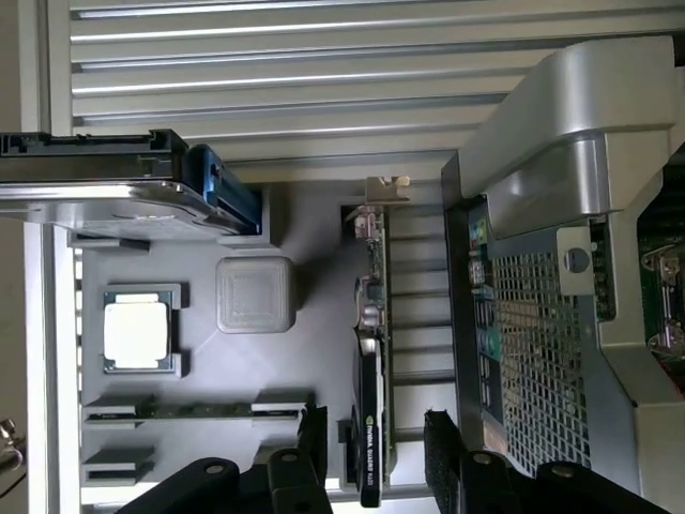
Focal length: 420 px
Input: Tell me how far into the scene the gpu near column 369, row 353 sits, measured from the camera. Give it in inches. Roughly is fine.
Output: 9 in
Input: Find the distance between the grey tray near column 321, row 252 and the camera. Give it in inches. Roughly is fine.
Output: 12 in
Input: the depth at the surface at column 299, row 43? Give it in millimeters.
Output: 311 mm
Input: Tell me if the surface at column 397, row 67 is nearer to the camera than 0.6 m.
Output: yes
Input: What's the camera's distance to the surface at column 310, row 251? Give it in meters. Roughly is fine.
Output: 0.30 m
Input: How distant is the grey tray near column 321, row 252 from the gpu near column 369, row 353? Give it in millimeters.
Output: 99 mm
